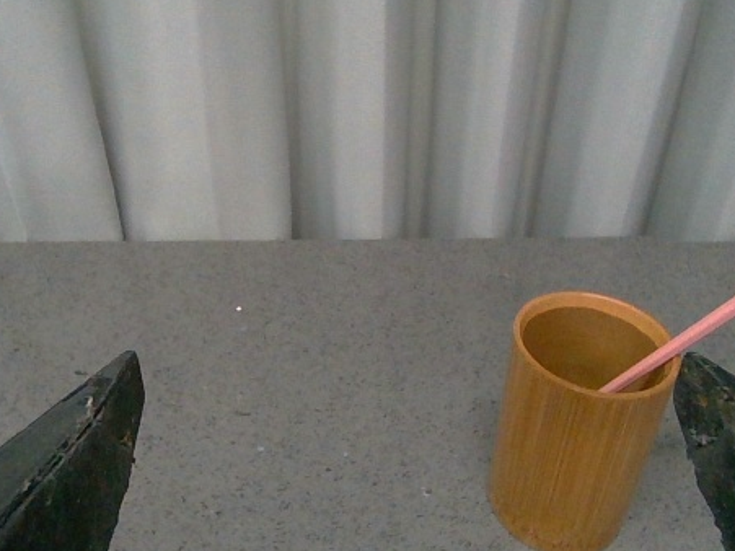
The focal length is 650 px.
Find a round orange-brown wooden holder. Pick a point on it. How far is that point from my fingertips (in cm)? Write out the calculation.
Where the fingertips would meet: pixel (393, 368), depth ~ 10.0 cm
Round orange-brown wooden holder: pixel (572, 447), depth ~ 32.6 cm
Forward = object depth - fingertip depth = 32.6 - 10.0 = 22.6 cm
Right of the fingertips ~ 10.8 cm
Down from the fingertips ~ 9.1 cm
Distance = sqrt(forward**2 + right**2 + down**2) = sqrt(22.6**2 + 10.8**2 + 9.1**2) = 26.6 cm
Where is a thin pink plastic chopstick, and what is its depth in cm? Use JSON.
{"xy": [709, 325], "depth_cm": 30.8}
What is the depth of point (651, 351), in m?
0.344
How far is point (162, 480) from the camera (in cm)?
41.1
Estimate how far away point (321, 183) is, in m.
0.666
